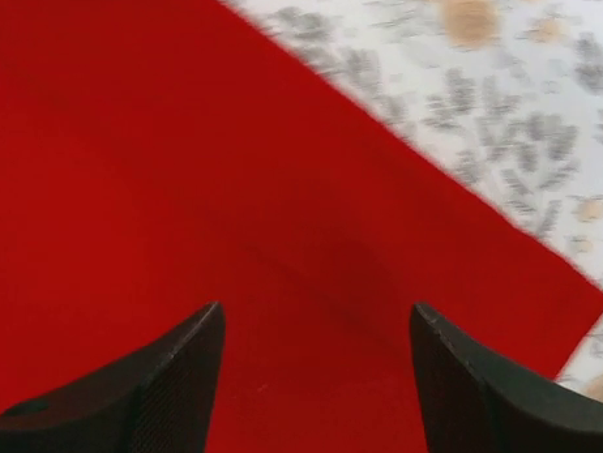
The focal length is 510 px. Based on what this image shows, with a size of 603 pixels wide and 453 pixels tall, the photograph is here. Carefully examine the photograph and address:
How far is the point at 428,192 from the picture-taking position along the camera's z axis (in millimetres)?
268

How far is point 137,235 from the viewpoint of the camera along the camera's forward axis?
279mm

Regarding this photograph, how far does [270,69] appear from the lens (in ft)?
0.910

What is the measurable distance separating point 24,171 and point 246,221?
0.125 metres

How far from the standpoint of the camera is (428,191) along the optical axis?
268 mm

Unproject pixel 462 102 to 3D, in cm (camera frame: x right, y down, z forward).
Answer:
(8.6, -6.6, 27.4)

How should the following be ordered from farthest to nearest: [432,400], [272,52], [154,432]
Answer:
[272,52]
[432,400]
[154,432]

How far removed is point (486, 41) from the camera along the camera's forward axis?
0.274 m

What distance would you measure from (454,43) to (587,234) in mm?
124

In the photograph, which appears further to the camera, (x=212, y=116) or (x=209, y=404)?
(x=212, y=116)

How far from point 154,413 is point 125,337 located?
0.206 metres

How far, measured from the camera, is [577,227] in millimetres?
268

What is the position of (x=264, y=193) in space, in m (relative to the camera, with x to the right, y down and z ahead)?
(-0.020, -0.017, 0.274)

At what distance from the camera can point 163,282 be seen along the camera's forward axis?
27.8cm

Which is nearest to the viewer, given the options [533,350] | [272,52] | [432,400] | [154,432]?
[154,432]

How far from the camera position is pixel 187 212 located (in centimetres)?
27.7

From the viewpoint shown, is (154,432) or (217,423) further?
(217,423)

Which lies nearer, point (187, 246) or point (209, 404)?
point (209, 404)

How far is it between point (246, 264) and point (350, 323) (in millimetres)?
63

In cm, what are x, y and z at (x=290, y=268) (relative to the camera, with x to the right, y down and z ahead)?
(-0.6, 2.2, 27.1)

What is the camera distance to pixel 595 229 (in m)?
0.267

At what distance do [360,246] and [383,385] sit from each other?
7.5 centimetres

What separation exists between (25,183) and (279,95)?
0.482 ft
